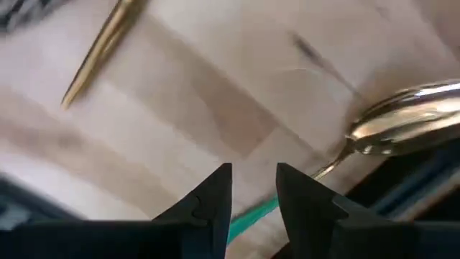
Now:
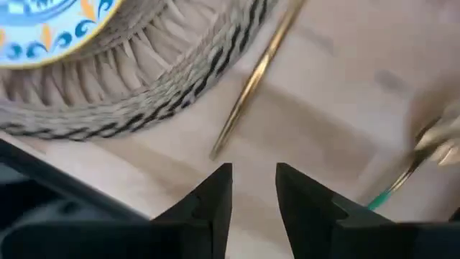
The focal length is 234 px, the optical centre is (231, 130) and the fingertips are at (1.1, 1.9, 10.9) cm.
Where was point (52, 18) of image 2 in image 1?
out of view
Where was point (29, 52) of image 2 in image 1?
out of view
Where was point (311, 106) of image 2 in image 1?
[207, 60]
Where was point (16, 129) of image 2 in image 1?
out of view
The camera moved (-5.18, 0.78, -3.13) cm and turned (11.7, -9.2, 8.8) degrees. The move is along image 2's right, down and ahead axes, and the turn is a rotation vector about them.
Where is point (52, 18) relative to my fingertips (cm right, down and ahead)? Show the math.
Same point in image 1: out of view, so can't triangulate
Depth by eye ≈ 15.8 cm
Right of the camera ≈ -12.2 cm
Down from the camera ≈ -7.7 cm
From the fingertips = (right, down, depth) - fingertips = (-12.2, -7.7, 15.8) - (1.1, 1.9, 10.9) = (-13.3, -9.6, 4.9) cm
Would the fingertips close on that exact spot? no
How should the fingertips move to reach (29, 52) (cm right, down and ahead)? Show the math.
Same point in image 1: out of view, so can't triangulate
Depth by eye ≈ 16.0 cm
Right of the camera ≈ -14.0 cm
Down from the camera ≈ -5.4 cm
From the fingertips = (right, down, depth) - fingertips = (-14.0, -5.4, 16.0) - (1.1, 1.9, 10.9) = (-15.1, -7.3, 5.1) cm
Would the fingertips close on that exact spot? no
